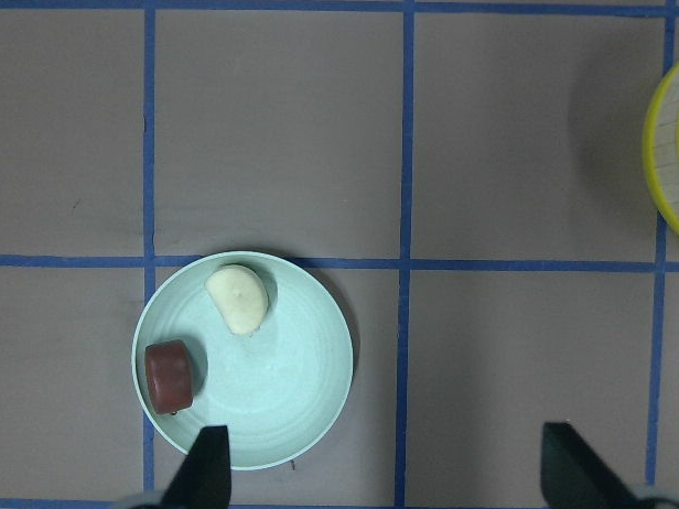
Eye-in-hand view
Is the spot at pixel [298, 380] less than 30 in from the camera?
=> yes
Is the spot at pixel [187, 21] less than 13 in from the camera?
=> no
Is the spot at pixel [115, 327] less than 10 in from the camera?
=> no
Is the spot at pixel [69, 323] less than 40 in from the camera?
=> yes
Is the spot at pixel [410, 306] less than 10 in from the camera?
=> no
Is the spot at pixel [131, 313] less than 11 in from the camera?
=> no
